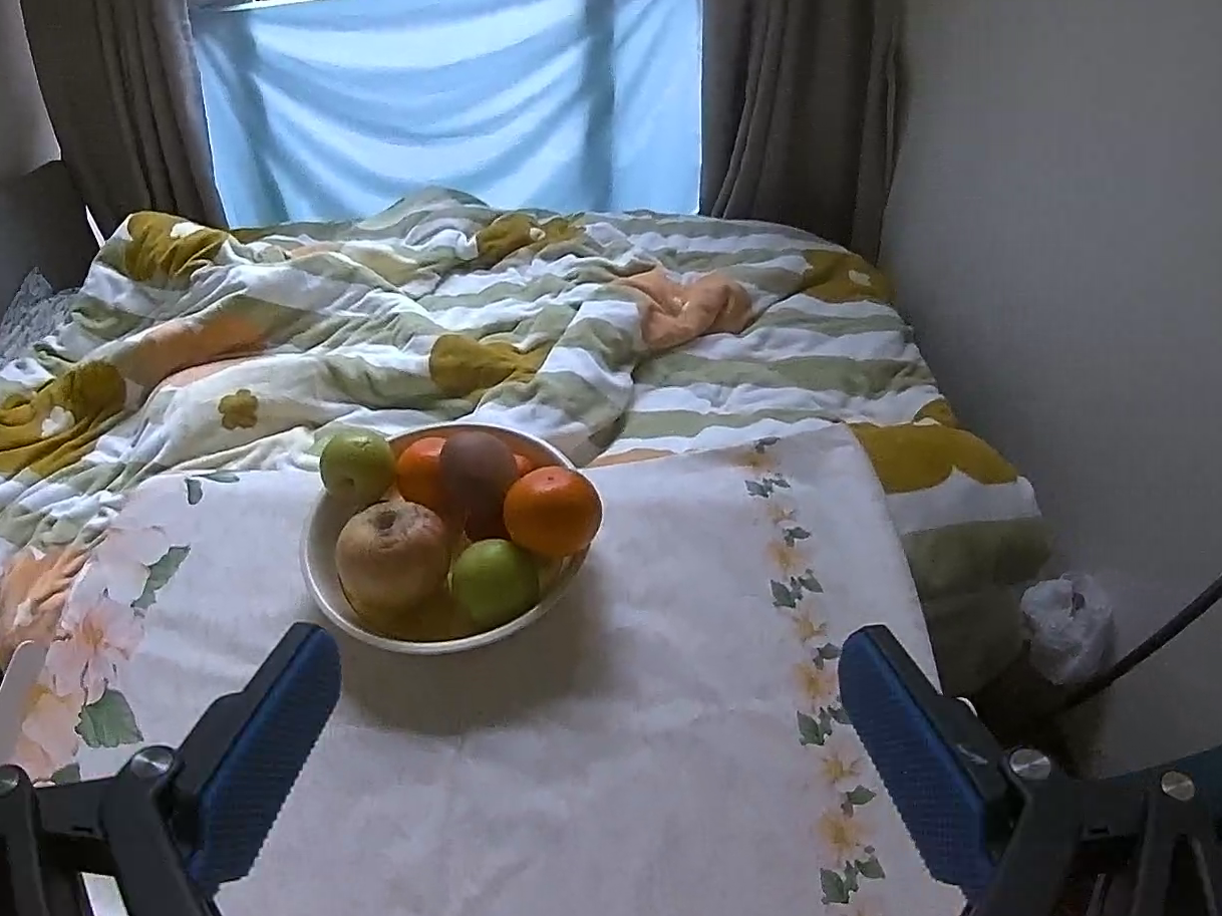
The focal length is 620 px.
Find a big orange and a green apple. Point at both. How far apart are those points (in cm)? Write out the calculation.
Big orange: pixel (553, 506), depth ~ 36.1 cm
Green apple: pixel (492, 579), depth ~ 35.2 cm
Difference across the image ~ 5.5 cm
Depth difference = 36.1 - 35.2 = 0.9 cm
Straight-line distance = sqrt(difference across the image**2 + depth difference**2) = sqrt(5.5**2 + 0.9**2) = 5.6 cm
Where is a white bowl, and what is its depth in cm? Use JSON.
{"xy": [346, 619], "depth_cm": 34.7}
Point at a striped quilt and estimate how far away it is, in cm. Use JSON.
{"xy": [208, 352], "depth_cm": 89.5}
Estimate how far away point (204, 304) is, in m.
0.907
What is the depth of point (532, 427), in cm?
71.2
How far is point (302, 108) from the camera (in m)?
1.303
